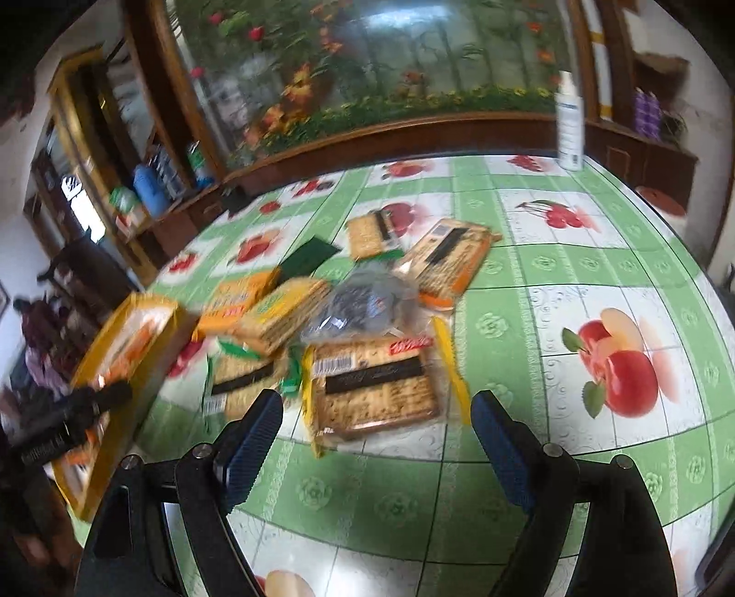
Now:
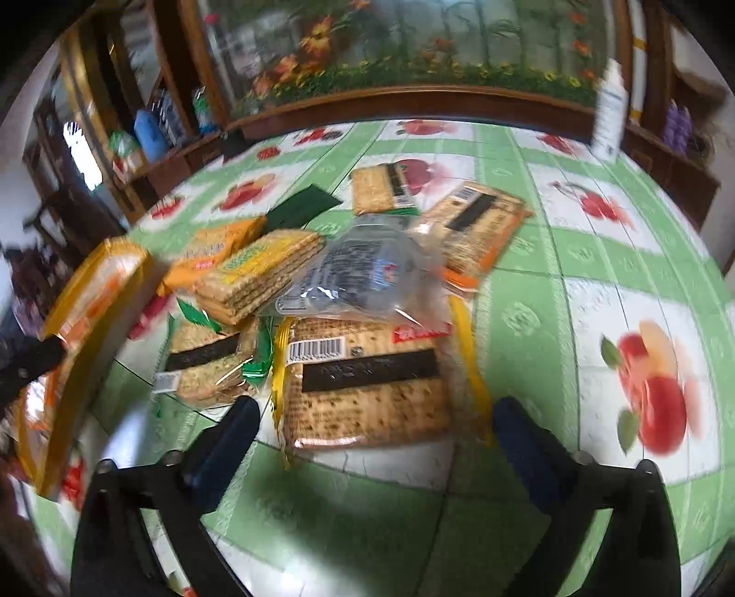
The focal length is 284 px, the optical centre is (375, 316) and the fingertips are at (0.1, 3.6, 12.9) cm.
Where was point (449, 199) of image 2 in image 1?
[427, 238]
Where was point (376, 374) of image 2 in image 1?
[378, 378]
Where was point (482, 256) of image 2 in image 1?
[454, 281]
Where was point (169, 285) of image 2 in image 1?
[203, 331]
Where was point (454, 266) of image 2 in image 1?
[431, 292]
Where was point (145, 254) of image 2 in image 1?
[176, 305]
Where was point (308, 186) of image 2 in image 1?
[311, 238]
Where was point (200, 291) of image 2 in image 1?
[237, 332]
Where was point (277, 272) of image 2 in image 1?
[297, 312]
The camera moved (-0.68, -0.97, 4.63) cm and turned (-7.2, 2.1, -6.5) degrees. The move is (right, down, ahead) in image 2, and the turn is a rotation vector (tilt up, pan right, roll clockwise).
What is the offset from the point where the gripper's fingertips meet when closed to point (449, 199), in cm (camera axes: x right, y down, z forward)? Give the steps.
In image 1: (427, 238)
Lens distortion: too large to triangulate
Depth by eye ≈ 18.8 cm
Right of the camera ≈ 5.4 cm
Down from the camera ≈ -8.4 cm
From the fingertips = (right, down, depth) - fingertips = (5.4, -8.4, 18.8) - (0.1, 3.6, 12.9) = (5.3, -12.0, 5.9) cm
Would closing now pinch that exact spot? no
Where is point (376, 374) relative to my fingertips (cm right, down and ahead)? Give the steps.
In image 1: (378, 378)
Lens distortion: small
With the camera's turn undone = (378, 378) rotated by (7.2, -2.1, 6.5) degrees = (363, 341)
Disparity in y = 341 - 374 = -33 px
Pixels from centre = 341 - 316 = 25 px
Depth = (focal length · move down - pixels from centre · move ahead) / disparity = (284 · (-0.97) - 25 · 4.63) / (-33) = (-275.48 - 115.75) / (-33) = -391.23 / (-33) = 11.9 cm
Right of the camera = (x - centre x) · depth / focal length = (376 - 375) · 11.9 / 284 = 0.0 cm
Down from the camera = (y - centre y) · depth / focal length = (374 - 316) · 11.9 / 284 = 2.4 cm
From the fingertips = (right, down, depth) - fingertips = (0.0, 2.4, 11.9) - (0.1, 3.6, 12.9) = (-0.1, -1.2, -1.0) cm
Would closing now pinch that exact spot? maybe
